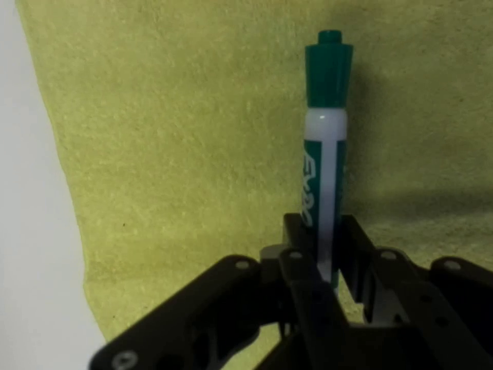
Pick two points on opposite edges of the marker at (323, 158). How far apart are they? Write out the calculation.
Actual size ≈ 1.6 cm
Edges: (304, 157), (344, 160)
Size in the image = √((344 − 304)² + (160 − 157)²) = 40 px
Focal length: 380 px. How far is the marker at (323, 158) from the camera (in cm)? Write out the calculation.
Distance from the camera = focal length × actual size / size in the image = 380 × 1.6 / 40 = 15.2 cm
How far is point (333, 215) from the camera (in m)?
0.156
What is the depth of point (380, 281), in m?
0.114
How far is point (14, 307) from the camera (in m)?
0.267
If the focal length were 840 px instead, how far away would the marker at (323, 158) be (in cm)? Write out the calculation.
Distance from the camera = focal length × actual size / size in the image = 840 × 1.6 / 40 = 33.6 cm
